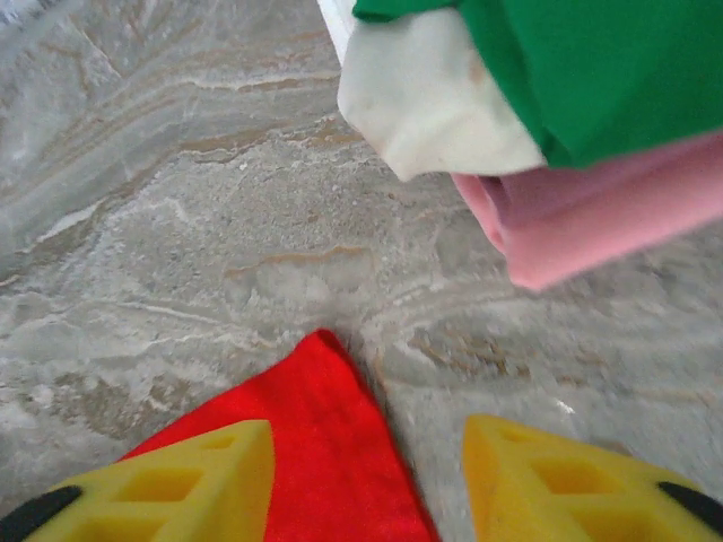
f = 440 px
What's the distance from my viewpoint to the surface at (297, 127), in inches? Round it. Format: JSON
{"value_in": 7}
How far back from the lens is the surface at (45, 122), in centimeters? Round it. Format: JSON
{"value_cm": 24}
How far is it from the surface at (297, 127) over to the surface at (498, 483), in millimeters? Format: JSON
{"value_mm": 148}
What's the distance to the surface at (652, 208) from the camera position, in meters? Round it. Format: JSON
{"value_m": 0.11}
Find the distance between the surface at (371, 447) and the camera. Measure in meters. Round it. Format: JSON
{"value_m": 0.16}
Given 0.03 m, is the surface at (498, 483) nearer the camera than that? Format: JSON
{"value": false}
